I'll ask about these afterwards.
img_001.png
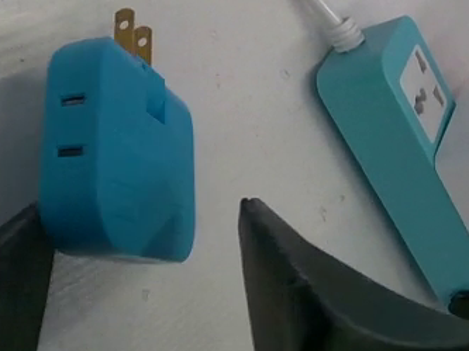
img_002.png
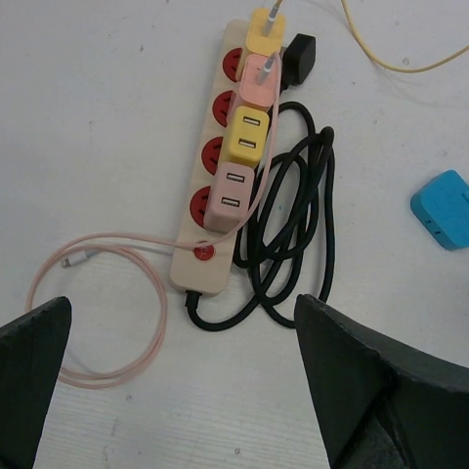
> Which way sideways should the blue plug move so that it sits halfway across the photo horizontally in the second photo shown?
left
